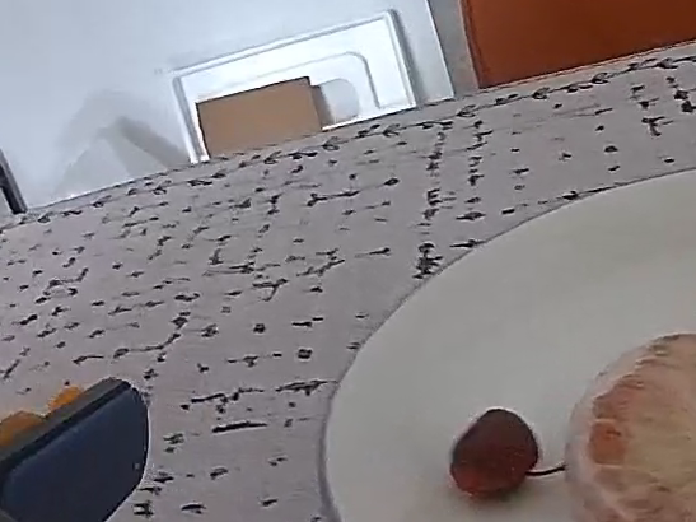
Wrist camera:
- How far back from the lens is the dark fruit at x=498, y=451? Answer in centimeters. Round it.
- about 24 centimeters
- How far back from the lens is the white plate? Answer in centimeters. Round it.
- about 31 centimeters
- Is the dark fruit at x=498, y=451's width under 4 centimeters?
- yes
